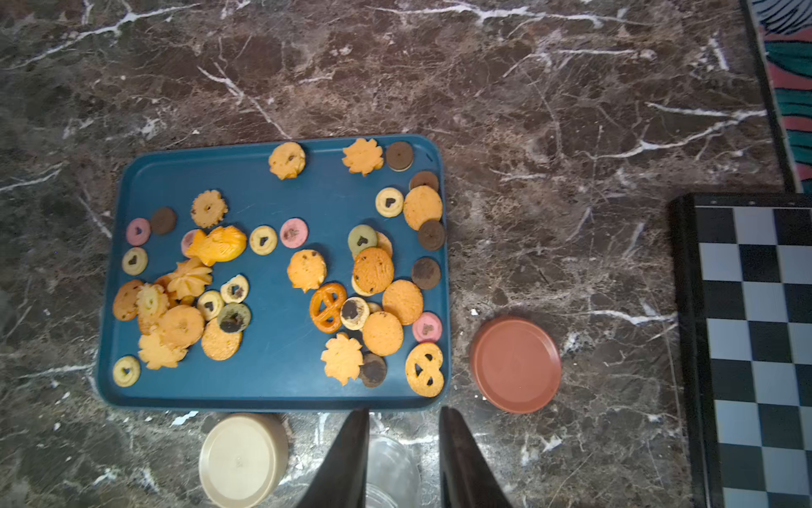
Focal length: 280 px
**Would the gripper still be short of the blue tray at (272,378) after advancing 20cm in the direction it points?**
No.

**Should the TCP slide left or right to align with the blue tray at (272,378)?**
Easy: left.

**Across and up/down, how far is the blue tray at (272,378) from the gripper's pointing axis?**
It's 139mm left and 149mm down in the gripper's frame.

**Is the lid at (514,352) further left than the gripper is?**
No.

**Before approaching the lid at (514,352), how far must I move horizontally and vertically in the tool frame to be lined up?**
To line the gripper up with the lid at (514,352) in its own frame, it should move 105mm right and 104mm down.

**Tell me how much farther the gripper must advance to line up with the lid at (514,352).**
Something like 143mm.

